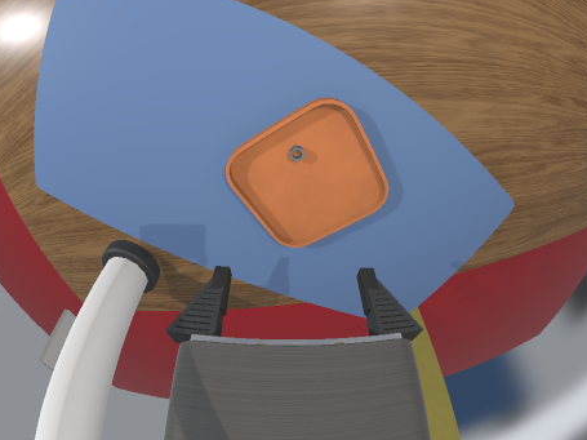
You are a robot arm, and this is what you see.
(1) If we only count the gripper's forward direction, how far is the nut @ (297, 158) from the fingertips? In cm, please. No need to be exact. Use a full sentence.
Solution: Depth-wise, along the approach, the nut @ (297, 158) lies in front of the fingers by 12 cm.
(2) How far from the tips of my gripper is the tray @ (312, 182)? In cm, please. No need to be exact. Use a full sentence.
Solution: The straight-line distance between the gripper tips and the tray @ (312, 182) is 13 cm.
(3) remaining fingertip advance to the spot at pixel (118, 58)? In cm, please. No need to be exact. Use a full sentence.
Solution: Along the tool axis, the spot at pixel (118, 58) sits beyond the tool tip by 14 cm.
(4) Estimate the left/right move needed to align the gripper with the spot at pixel (118, 58). In cm, please. No need to be exact. Use a full sentence.
Solution: The left-right offset of the spot at pixel (118, 58) with respect to the end effector is 17 cm to the left.
(5) Quick check: fingertips to the spot at pixel (496, 70), along the approach axis, how far? In cm, please. No need to be exact. Use a full sentence.
Solution: In the pointing direction, the distance still to close between the jaws and the spot at pixel (496, 70) is 15 cm.
(6) tool tip to the spot at pixel (306, 164), distance please
In cm, please. No need to be exact. Use a full sentence.
Solution: The distance separating the spot at pixel (306, 164) from the fingertips is 13 cm.
